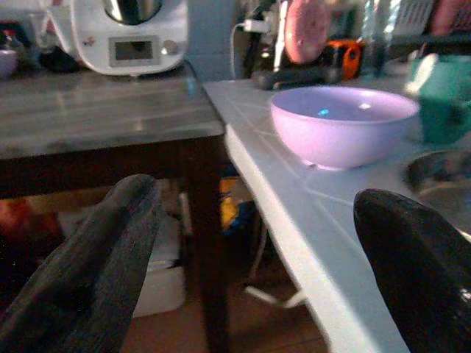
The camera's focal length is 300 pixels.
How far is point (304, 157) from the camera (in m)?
0.30
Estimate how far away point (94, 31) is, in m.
0.73
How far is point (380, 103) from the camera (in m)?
0.33
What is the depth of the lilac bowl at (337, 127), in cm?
26.6
